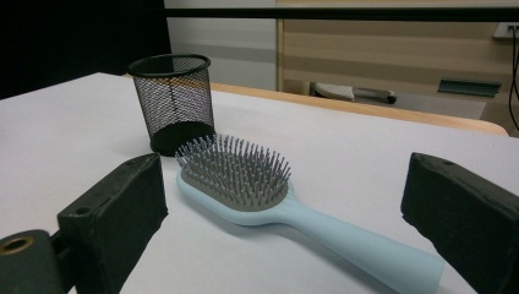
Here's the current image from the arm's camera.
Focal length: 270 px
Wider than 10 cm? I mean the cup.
No
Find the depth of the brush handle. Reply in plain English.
Approximately 15.3 cm.
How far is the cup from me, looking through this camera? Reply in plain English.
Roughly 26.0 cm from the viewpoint.
